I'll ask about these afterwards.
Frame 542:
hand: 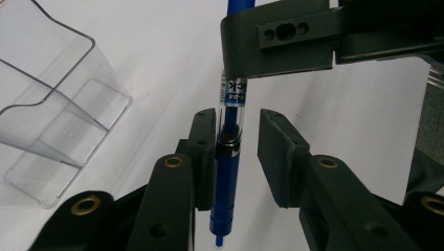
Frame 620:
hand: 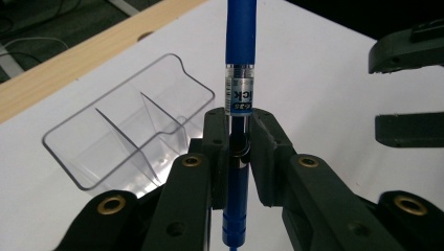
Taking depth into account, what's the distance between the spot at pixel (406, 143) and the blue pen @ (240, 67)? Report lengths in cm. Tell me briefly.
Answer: Looks like 11.7 cm.
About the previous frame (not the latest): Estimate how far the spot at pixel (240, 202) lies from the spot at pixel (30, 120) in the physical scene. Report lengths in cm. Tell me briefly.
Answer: It's about 16.9 cm.
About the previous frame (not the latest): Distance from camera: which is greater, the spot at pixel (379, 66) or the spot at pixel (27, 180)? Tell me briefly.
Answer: I'd go with the spot at pixel (379, 66).
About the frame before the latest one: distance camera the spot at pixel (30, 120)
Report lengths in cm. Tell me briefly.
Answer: Roughly 13.8 cm.
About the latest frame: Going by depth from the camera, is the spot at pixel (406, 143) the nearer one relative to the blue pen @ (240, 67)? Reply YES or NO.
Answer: NO
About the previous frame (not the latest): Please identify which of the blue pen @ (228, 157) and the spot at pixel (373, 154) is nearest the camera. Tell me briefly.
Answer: The blue pen @ (228, 157), it seems.
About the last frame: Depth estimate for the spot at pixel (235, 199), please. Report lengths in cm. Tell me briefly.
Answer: Somewhere near 11.2 cm.
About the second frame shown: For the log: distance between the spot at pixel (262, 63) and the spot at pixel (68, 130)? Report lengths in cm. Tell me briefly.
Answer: They're about 28.1 cm apart.
